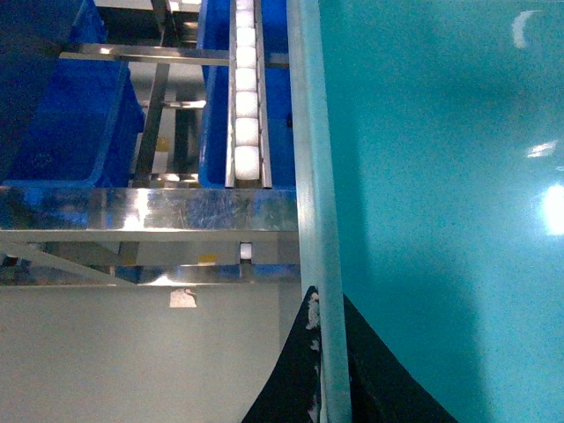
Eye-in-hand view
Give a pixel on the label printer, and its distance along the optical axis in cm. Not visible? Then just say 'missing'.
missing

